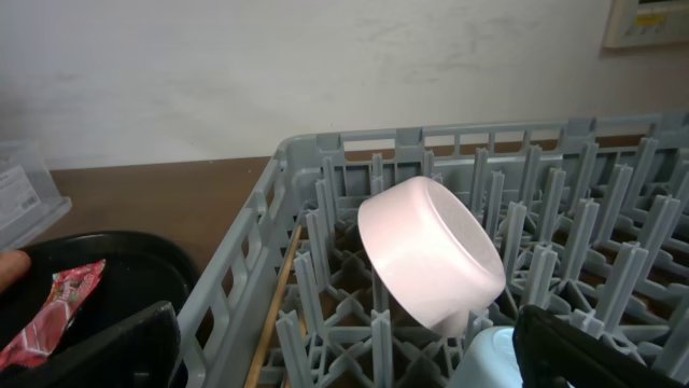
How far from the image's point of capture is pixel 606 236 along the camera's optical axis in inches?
13.44

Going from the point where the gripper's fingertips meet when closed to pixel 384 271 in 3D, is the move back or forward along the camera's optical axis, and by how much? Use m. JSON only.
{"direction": "forward", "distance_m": 0.121}

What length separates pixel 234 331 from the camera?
0.24 metres

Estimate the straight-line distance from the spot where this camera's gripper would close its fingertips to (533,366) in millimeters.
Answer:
49

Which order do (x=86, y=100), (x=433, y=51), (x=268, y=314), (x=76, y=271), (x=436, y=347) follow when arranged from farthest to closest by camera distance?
1. (x=86, y=100)
2. (x=433, y=51)
3. (x=76, y=271)
4. (x=268, y=314)
5. (x=436, y=347)

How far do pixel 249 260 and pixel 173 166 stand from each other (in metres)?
0.45

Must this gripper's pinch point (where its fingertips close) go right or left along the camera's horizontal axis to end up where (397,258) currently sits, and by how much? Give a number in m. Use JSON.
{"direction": "right", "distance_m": 0.035}

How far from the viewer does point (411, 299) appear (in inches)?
8.40

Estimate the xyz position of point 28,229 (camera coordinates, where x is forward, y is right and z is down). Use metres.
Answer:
(0.482, -0.436, 0.051)

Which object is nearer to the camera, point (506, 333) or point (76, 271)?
point (506, 333)

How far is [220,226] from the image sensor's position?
467 mm

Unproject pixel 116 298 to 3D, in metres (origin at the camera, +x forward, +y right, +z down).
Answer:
(0.361, -0.234, 0.110)

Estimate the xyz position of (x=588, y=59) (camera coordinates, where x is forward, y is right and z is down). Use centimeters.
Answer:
(53.8, 38.4, -20.7)

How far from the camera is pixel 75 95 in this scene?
62.2cm

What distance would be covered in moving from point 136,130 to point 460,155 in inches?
22.79

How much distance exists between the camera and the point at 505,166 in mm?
408

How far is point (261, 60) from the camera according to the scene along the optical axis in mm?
574

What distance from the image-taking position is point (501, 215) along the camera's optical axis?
15.33 inches

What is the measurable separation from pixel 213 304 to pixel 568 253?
0.29m

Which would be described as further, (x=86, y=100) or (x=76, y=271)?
(x=86, y=100)

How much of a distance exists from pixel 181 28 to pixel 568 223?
2.002 feet

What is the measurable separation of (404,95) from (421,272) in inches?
17.08

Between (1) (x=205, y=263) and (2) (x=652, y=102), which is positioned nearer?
(1) (x=205, y=263)

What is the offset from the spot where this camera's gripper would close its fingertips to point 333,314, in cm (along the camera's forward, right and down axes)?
(20.8, -0.7, 7.0)

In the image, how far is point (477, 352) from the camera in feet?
0.53

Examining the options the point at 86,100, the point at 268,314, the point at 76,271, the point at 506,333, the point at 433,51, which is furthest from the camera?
the point at 86,100

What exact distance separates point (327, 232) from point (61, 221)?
0.43m
